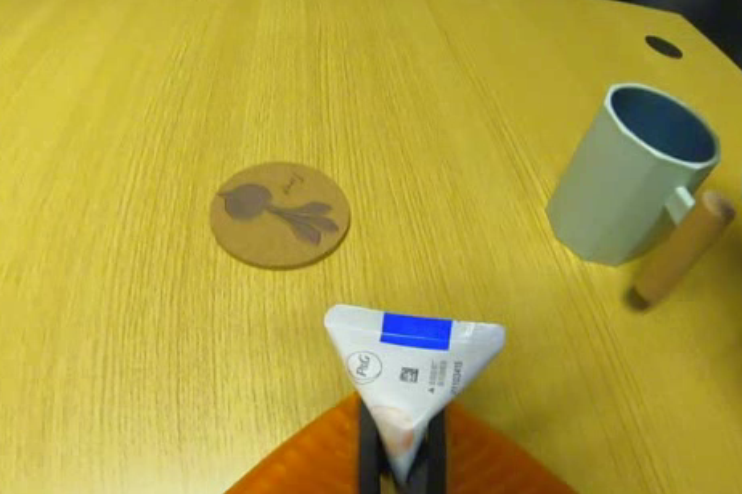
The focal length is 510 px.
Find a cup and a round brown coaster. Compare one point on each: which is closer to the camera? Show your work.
Cup: pixel (644, 159), depth ≈ 23.6 cm
Round brown coaster: pixel (280, 204), depth ≈ 30.0 cm
Depths: 23.6 < 30.0
Closer to the camera: cup
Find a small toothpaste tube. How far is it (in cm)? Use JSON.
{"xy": [416, 360], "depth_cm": 13.5}
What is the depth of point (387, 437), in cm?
11.8
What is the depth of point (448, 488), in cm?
9.5
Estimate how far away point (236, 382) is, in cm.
21.6
